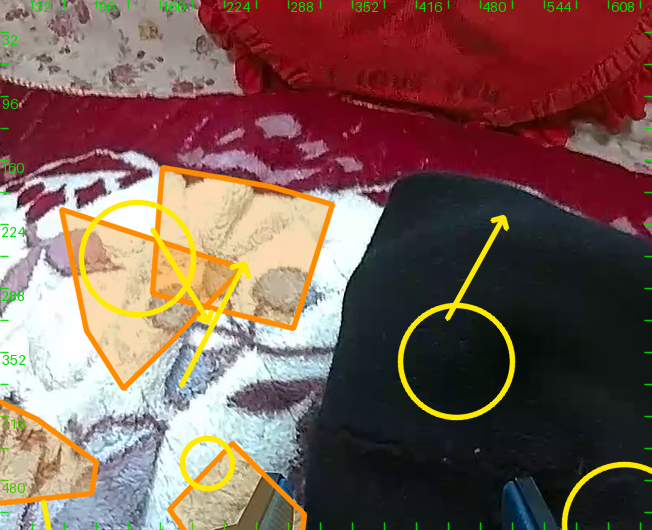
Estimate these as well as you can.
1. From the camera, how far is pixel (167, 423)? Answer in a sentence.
By my estimate, pixel (167, 423) is 17.1cm from the camera.
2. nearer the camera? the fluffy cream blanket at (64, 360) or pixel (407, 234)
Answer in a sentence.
Of the two, the fluffy cream blanket at (64, 360) and pixel (407, 234), the one nearest the camera is pixel (407, 234).
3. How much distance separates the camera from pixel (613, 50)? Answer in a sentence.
Seen from the camera, pixel (613, 50) lies at a depth of 32.0cm.
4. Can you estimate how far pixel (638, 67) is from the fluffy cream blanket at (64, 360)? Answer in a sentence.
Taking depth into account, the fluffy cream blanket at (64, 360) and pixel (638, 67) are 45.8cm apart.
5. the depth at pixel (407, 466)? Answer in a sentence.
Relative to the camera, pixel (407, 466) sits at a depth of 11.5cm.
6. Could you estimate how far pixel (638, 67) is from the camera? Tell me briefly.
Looking through the camera, pixel (638, 67) is about 34.1cm away.
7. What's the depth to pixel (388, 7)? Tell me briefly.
From the lens, pixel (388, 7) is about 32.9cm away.
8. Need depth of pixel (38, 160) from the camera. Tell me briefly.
The camera is separated from pixel (38, 160) by 32.7cm.
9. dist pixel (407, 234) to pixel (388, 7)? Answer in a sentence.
The segment joining pixel (407, 234) and pixel (388, 7) has a length of 25.6cm.
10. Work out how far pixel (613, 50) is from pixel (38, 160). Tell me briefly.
As the crow flies, pixel (613, 50) to pixel (38, 160) is 44.5cm.
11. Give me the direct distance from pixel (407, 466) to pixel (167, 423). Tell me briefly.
A string stretched from pixel (407, 466) to pixel (167, 423) would measure 9.9cm.
